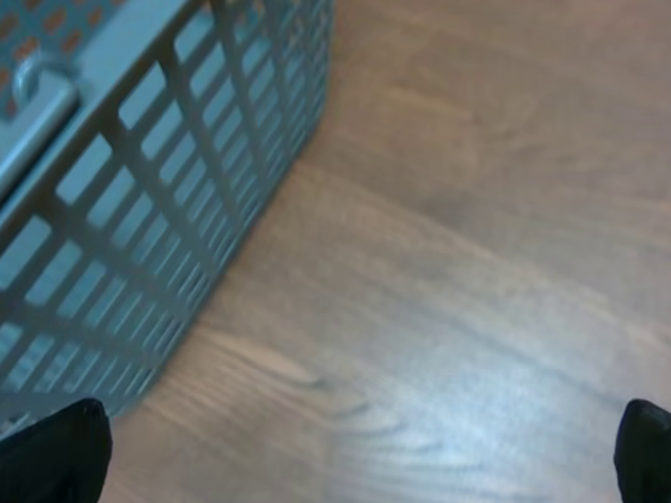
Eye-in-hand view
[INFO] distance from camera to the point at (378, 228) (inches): 16.4
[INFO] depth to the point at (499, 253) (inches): 15.9
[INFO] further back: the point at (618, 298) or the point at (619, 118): point at (619, 118)
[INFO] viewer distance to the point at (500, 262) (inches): 15.8
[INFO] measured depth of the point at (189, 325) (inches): 14.9
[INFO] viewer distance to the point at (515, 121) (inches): 17.8
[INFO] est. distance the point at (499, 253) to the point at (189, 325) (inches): 10.2
